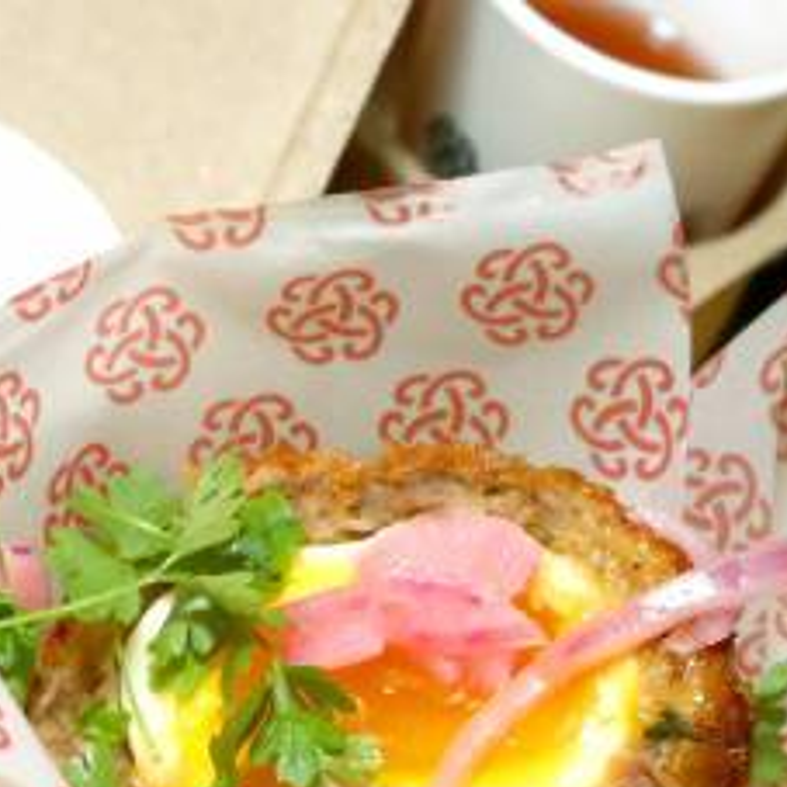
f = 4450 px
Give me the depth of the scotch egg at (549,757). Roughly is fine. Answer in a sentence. From where the picture was taken, the scotch egg at (549,757) is about 49 cm away.
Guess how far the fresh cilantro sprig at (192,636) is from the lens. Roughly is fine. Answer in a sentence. Relative to the camera, the fresh cilantro sprig at (192,636) sits at a depth of 48 cm.
